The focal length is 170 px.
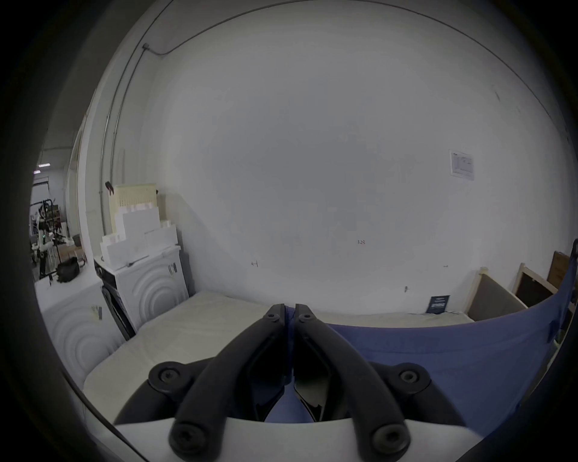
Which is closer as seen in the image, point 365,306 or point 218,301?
point 365,306

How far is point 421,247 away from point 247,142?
121.5cm

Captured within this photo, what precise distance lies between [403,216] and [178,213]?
1.596 metres

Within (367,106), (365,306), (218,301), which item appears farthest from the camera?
(218,301)

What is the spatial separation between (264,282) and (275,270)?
0.417 feet

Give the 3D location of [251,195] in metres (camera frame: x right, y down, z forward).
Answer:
(-0.229, -0.220, 1.004)

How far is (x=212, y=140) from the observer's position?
1001 millimetres

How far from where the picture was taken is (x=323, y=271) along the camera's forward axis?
98.1cm

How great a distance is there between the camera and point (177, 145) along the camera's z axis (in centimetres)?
109.0

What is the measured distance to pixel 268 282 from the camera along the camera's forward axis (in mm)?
1097

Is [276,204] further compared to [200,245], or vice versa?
[200,245]

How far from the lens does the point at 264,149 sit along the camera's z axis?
3.034ft

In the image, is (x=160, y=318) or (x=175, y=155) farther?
(x=175, y=155)

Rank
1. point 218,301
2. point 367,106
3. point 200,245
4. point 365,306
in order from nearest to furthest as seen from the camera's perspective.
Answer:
point 367,106, point 365,306, point 218,301, point 200,245

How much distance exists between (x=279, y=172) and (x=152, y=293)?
1127mm

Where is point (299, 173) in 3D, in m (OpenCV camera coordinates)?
(0.057, -0.321, 0.904)

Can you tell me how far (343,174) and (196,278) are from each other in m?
1.363

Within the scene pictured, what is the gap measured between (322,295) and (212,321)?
68.6cm

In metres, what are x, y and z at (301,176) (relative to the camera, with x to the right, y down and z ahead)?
(0.066, -0.305, 0.905)

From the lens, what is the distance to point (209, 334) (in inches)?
28.70

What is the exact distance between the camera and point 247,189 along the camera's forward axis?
1004 mm

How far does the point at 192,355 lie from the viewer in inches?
22.79

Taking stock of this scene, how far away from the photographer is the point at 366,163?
799 millimetres
